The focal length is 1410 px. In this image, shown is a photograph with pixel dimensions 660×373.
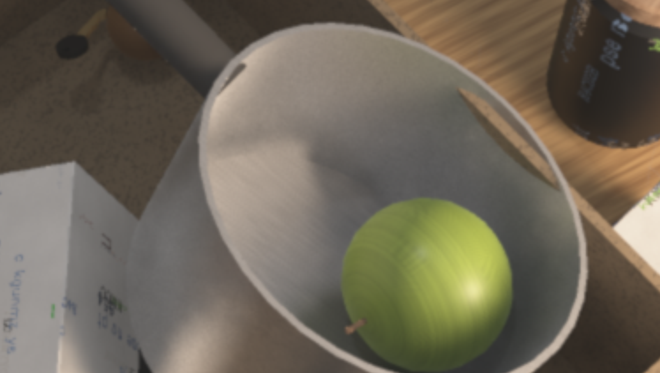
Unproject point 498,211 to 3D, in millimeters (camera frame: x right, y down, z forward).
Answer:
(75, 11, 634)

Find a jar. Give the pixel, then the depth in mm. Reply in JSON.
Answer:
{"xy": [646, 13], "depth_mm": 655}

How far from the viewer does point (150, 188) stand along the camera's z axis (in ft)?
2.571

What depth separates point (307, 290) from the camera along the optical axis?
62.8cm

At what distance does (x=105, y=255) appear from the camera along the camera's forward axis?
625 millimetres

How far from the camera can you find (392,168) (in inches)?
26.12

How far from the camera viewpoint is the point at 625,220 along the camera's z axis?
0.693m

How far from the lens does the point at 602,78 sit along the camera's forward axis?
721 mm

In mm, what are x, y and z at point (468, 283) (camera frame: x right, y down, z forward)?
(56, 39, 575)

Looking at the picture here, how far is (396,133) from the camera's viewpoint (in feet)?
2.129

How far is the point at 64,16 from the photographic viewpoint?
0.826 metres

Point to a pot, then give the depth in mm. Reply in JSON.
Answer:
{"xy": [295, 204], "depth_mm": 652}
